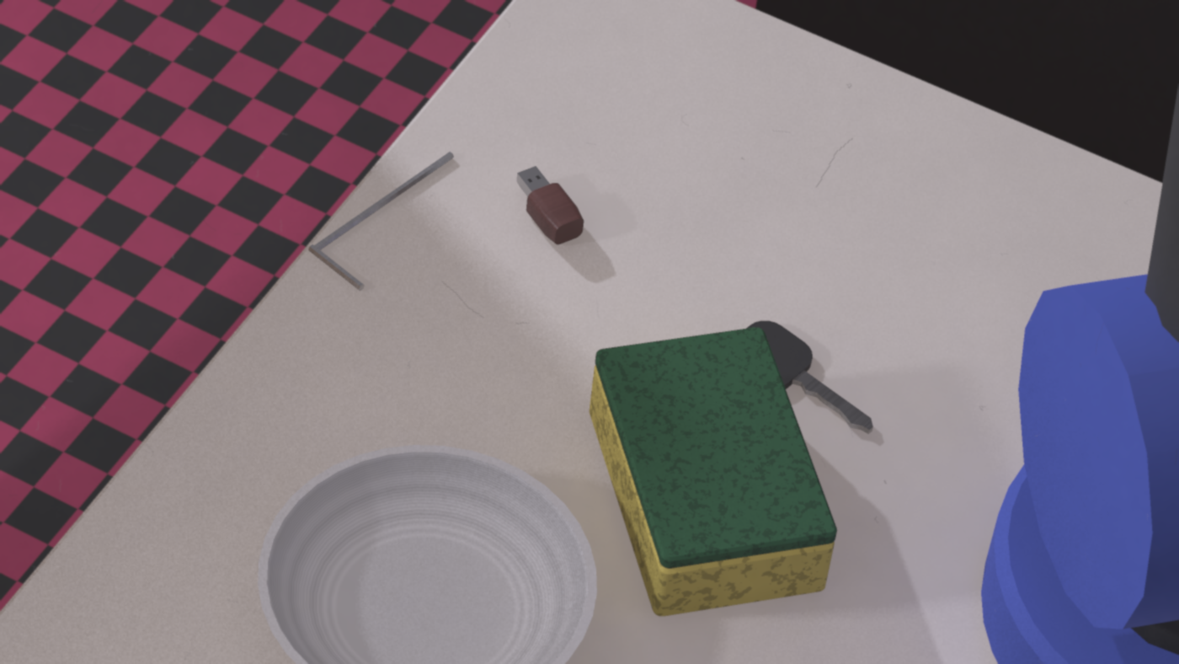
- Check: the sponge near column 711, row 471 nearer than 0.7 m to camera?
- No.
- In this picture, how far from the camera is the plug near column 550, row 206?
- 1.28 m or so.
- Give me the range from the camera to the hex key near column 365, row 215.
- Somewhere near 1.29 m.
- The spot at pixel column 14, row 327 vs the spot at pixel column 539, row 160: how much deeper into the scene is the first?
- 0.81 m.
- Which is closest to the camera between the spot at pixel column 617, row 327 and the spot at pixel column 147, row 170?
- the spot at pixel column 617, row 327
